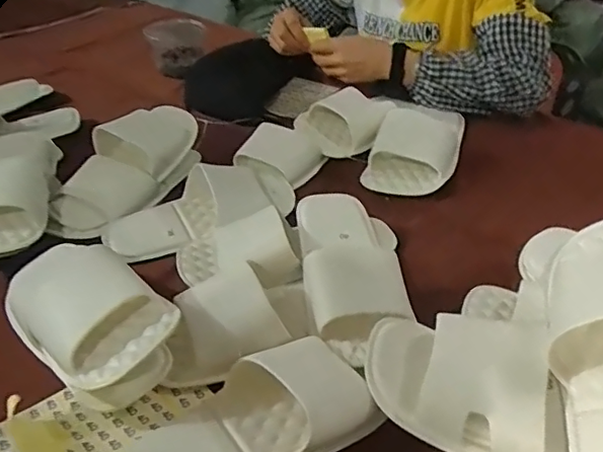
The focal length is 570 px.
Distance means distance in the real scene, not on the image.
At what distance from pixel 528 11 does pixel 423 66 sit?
0.625ft

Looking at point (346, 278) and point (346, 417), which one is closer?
point (346, 417)

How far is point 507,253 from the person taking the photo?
649 mm

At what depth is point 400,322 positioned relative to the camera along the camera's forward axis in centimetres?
49.7

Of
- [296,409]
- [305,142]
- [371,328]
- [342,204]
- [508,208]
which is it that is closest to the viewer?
[296,409]

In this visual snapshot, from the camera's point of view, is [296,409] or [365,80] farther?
[365,80]

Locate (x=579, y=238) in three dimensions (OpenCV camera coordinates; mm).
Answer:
(236, 11, 483)

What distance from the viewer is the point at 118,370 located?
1.422ft

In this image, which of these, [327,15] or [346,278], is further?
[327,15]

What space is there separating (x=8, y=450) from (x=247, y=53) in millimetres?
712

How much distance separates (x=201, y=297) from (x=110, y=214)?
0.705ft

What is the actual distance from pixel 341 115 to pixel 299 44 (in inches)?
8.90

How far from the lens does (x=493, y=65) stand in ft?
2.880

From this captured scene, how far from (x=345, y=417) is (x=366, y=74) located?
617mm

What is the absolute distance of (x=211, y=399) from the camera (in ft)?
1.549

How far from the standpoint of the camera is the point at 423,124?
0.804 metres

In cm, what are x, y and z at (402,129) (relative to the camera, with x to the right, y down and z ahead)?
(14.1, -13.4, 79.5)

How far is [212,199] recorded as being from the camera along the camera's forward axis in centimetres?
70.2

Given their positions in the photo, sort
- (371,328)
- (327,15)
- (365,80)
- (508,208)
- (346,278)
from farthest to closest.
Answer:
(327,15) > (365,80) > (508,208) > (346,278) > (371,328)

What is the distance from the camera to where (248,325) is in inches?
19.46

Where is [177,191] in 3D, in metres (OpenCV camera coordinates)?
(-0.156, -0.044, 0.724)

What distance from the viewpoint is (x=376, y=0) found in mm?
1077

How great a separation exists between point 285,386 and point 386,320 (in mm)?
107
